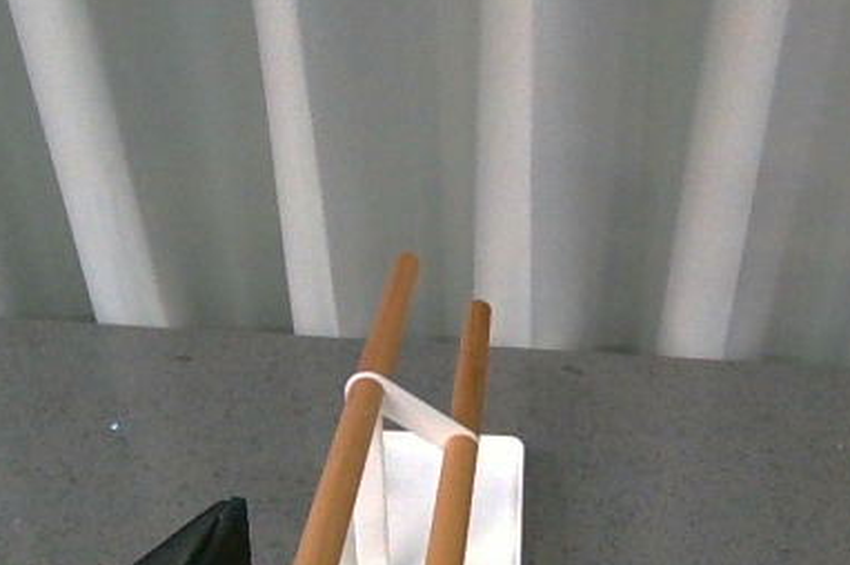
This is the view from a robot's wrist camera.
**Question:** Could you tell me the side and height adjustment to line the gripper up with the rack at (x=403, y=563)?
**Answer:** 2.9 inches to the left / 10.5 inches down.

**Question:** Along the gripper's axis, how far is the rack at (x=403, y=563) ahead of the jaws?
**Answer:** ~10.9 inches.

